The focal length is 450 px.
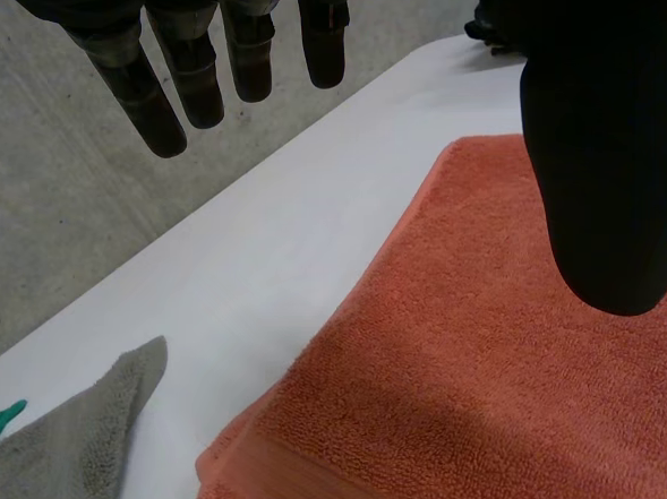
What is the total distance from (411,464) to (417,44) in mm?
879

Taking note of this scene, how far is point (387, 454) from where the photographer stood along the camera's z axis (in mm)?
191

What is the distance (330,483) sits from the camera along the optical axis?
191 mm

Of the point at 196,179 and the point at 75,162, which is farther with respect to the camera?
the point at 196,179

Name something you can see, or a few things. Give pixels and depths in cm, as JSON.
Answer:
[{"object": "grey cloth", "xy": [66, 452], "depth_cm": 30.0}]

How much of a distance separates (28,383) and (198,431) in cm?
26.5

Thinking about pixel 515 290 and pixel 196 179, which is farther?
pixel 196 179

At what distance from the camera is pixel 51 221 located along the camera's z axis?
0.540 m

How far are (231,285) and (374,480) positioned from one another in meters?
0.265

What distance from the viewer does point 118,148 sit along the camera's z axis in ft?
1.886

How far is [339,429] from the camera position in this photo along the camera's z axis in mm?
211

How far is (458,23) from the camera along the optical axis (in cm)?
96.4

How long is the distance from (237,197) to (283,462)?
45.4 centimetres

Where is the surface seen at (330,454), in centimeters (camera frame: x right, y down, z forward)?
(-0.2, 9.4, 20.1)

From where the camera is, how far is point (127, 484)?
271 mm

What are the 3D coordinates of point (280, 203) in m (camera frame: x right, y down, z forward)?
(-0.063, -0.055, 0.529)

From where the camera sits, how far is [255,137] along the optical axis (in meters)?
0.698

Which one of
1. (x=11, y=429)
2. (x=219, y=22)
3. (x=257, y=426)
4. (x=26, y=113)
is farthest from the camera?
(x=219, y=22)
